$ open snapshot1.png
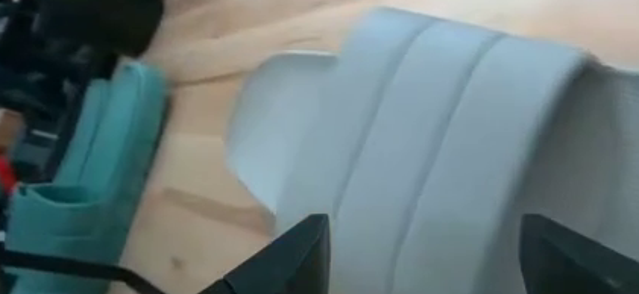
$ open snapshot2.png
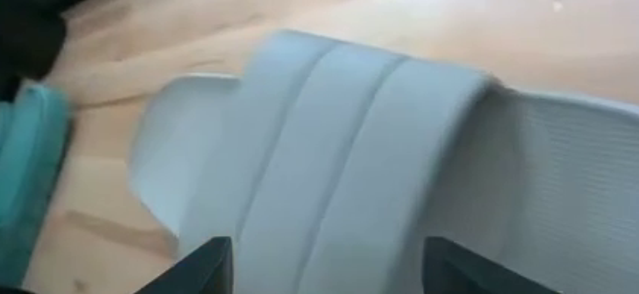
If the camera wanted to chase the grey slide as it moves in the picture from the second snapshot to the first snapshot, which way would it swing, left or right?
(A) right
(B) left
A
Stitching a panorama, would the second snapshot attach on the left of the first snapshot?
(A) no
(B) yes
A
